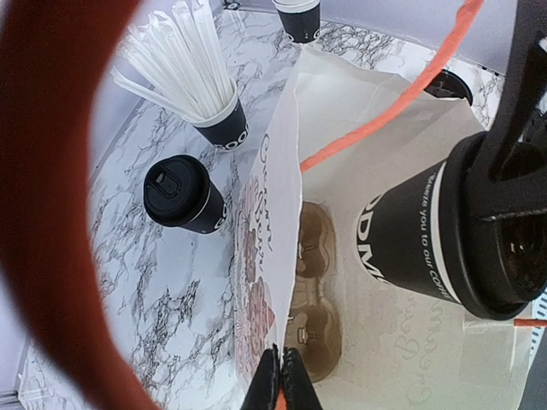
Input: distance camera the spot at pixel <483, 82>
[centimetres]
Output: 40.5 centimetres
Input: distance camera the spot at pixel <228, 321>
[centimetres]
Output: 37.5 centimetres
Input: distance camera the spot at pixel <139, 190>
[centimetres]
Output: 47.1 centimetres
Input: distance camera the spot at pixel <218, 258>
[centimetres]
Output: 40.5 centimetres
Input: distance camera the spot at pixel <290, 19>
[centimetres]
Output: 42.9 centimetres
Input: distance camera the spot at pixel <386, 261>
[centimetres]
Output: 13.8 centimetres
